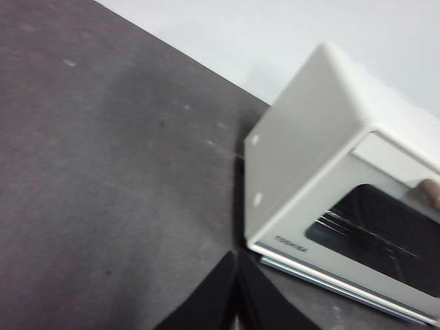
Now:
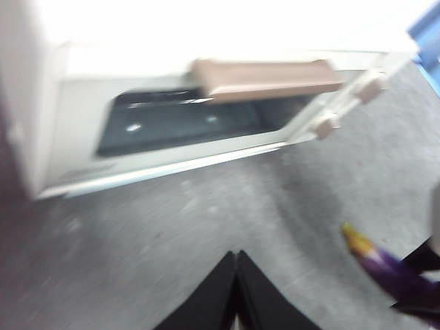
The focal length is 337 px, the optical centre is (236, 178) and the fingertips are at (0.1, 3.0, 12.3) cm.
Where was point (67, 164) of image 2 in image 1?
[285, 229]
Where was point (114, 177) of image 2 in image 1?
[297, 264]
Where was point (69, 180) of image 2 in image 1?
[271, 247]
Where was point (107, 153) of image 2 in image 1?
[311, 235]
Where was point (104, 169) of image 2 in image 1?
[298, 250]
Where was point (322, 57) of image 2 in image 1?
out of view
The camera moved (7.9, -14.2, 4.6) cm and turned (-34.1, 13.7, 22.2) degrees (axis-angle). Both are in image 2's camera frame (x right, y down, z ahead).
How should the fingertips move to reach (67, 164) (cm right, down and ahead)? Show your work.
Same point in image 1: (285, 229)
Lens distortion: small
Without the rotation = (285, 229) rotated by (34.1, -13.7, -22.2) degrees = (179, 14)
Parallax in y = 14 - 164 = -150 px
Pixels from centre = 14 - 178 = -164 px
Depth = (focal length * move down - pixels from centre * move ahead) / parallax = (337 * (-14.2) - (-164) * 4.6) / (-150) = (-4785.4 - (-754.4)) / (-150) = -4031 / (-150) = 26.9 cm
Right of the camera = (x - centre x) * depth / focal length = (67 - 236) * 26.9 / 337 = -13.5 cm
Down from the camera = (y - centre y) * depth / focal length = (164 - 178) * 26.9 / 337 = -1.1 cm
From the fingertips = (right, down, depth) - fingertips = (-13.5, -1.1, 26.9) - (0.1, 3.0, 12.3) = (-13.6, -4.1, 14.6) cm
Would the fingertips close on that exact spot? no
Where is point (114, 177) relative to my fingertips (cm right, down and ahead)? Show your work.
Same point in image 1: (297, 264)
Lens distortion: small
Without the rotation = (297, 264) rotated by (34.1, -13.7, -22.2) degrees = (204, 47)
Parallax in y = 47 - 177 = -130 px
Pixels from centre = 47 - 178 = -131 px
Depth = (focal length * move down - pixels from centre * move ahead) / parallax = (337 * (-14.2) - (-131) * 4.6) / (-130) = (-4785.4 - (-602.6)) / (-130) = -4182.8 / (-130) = 32.2 cm
Right of the camera = (x - centre x) * depth / focal length = (114 - 236) * 32.2 / 337 = -11.7 cm
Down from the camera = (y - centre y) * depth / focal length = (177 - 178) * 32.2 / 337 = -0.1 cm
From the fingertips = (right, down, depth) - fingertips = (-11.7, -0.1, 32.2) - (0.1, 3.0, 12.3) = (-11.8, -3.1, 19.9) cm
Would the fingertips close on that exact spot? no
